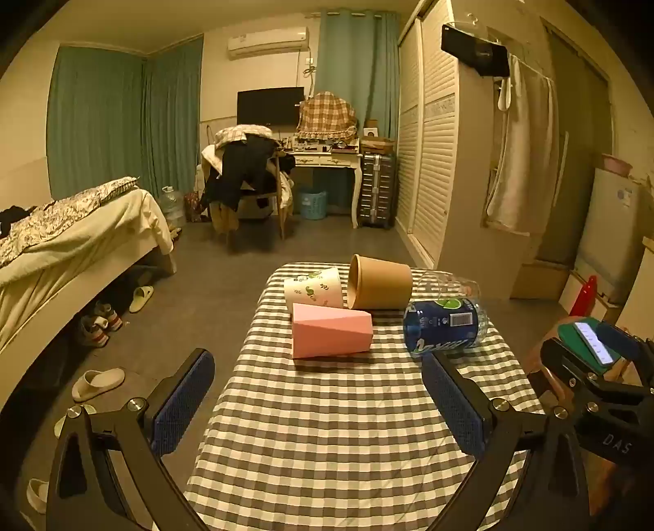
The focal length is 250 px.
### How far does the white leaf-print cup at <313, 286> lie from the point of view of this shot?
approximately 14.1 inches

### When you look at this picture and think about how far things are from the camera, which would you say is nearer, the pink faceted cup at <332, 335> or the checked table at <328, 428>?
the checked table

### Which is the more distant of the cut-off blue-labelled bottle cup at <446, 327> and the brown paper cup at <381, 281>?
the brown paper cup

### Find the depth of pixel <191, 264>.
approximately 65.2 inches

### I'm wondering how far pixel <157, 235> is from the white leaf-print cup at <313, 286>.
approximately 53.8 inches

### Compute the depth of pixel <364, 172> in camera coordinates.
approximately 83.1 inches

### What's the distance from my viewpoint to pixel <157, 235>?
approximately 50.6 inches

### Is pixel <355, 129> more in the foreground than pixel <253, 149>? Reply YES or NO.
NO

